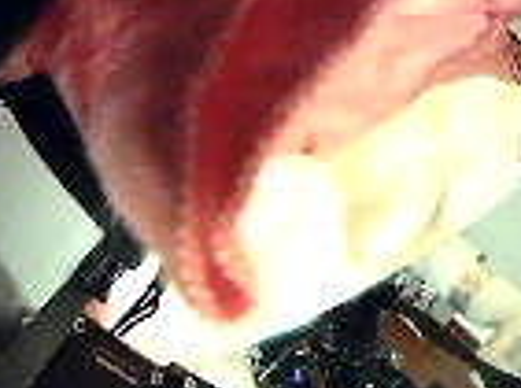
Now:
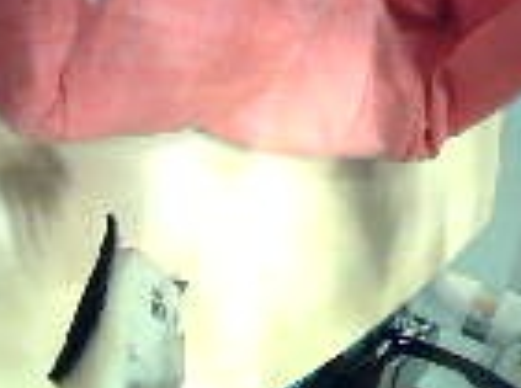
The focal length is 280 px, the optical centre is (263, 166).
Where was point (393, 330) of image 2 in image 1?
[397, 285]
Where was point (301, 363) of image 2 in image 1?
[291, 316]
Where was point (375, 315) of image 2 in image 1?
[359, 284]
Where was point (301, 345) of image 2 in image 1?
[288, 306]
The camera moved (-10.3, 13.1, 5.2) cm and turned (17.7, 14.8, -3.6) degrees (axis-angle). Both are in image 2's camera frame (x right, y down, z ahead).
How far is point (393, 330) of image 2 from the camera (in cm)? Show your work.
In image 1: (397, 285)
Lens distortion: too large to triangulate
Depth ~ 43.1 cm
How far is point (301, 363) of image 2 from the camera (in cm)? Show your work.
In image 1: (291, 316)
Lens distortion: too large to triangulate
Depth ~ 24.3 cm
